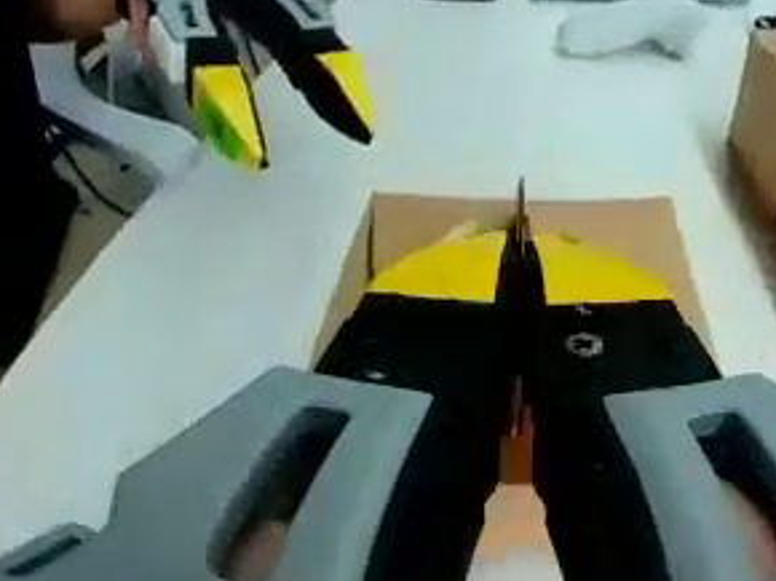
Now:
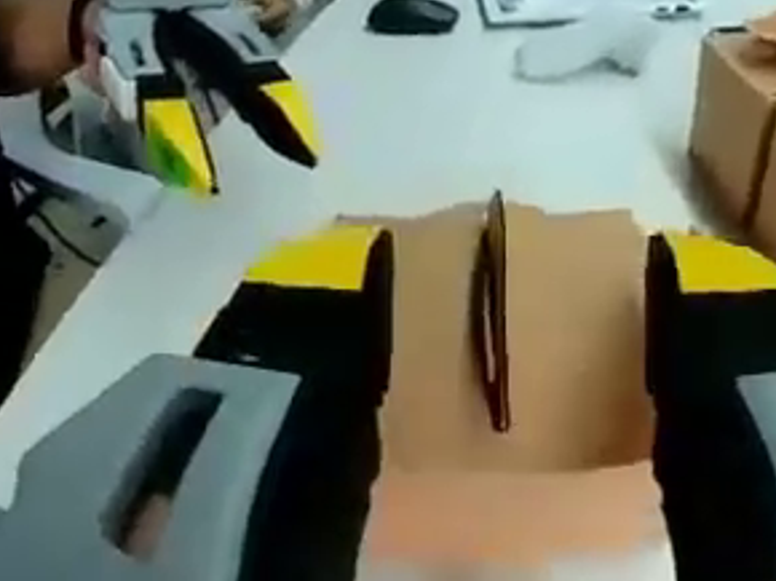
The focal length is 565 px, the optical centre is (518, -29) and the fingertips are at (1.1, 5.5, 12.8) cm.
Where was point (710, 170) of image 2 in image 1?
[748, 167]
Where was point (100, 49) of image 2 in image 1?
[149, 8]
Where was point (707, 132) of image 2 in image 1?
[748, 127]
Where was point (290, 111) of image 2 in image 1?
[345, 82]
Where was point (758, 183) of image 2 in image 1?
out of view
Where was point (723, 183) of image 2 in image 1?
[761, 182]
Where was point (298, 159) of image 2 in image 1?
[352, 134]
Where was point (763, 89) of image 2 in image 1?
out of view
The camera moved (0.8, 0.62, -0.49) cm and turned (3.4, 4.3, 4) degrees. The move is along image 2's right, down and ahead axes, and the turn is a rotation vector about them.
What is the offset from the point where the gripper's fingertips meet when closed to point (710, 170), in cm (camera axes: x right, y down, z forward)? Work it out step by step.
In image 1: (748, 167)
Lens distortion: too large to triangulate
Estimated depth ~ 31.7 cm
Right of the camera ~ 11.8 cm
Down from the camera ~ 12.2 cm
Offset = (right, down, depth) - fingertips = (11.8, 12.2, 31.7) - (1.1, 5.5, 12.8) = (10.7, 6.7, 18.9) cm
Between the fingers? no
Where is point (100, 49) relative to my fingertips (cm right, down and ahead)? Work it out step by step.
In image 1: (149, 8)
Lens distortion: too large to triangulate
Estimated depth ~ 22.6 cm
Right of the camera ~ -21.1 cm
Down from the camera ~ 4.0 cm
Offset = (right, down, depth) - fingertips = (-21.1, 4.0, 22.6) - (1.1, 5.5, 12.8) = (-22.2, -1.5, 9.8) cm
Between the fingers? no
